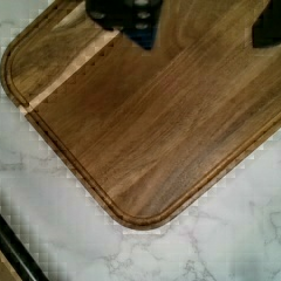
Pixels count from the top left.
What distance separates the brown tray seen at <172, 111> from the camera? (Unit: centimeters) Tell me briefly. Roughly 45.3 centimetres from the viewpoint.
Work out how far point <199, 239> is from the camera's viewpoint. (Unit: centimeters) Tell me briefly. Around 45.3 centimetres.
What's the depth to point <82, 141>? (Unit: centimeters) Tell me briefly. Roughly 45.9 centimetres.
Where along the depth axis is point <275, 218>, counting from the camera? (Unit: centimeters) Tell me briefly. About 44.8 centimetres.
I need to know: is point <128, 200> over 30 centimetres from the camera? yes
